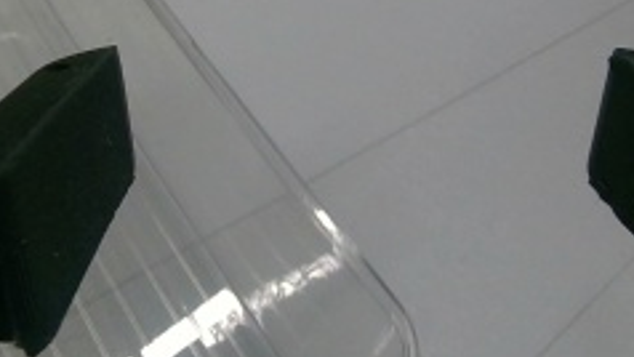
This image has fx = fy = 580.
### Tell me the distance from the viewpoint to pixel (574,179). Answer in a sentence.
I'd estimate 23.4 centimeters.

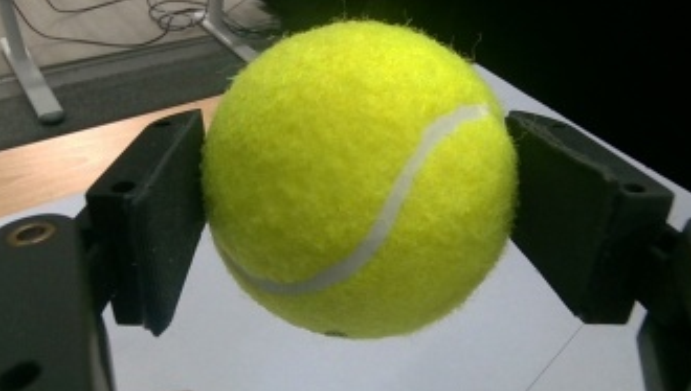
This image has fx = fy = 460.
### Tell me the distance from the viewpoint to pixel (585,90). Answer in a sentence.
I'd estimate 103.6 centimeters.

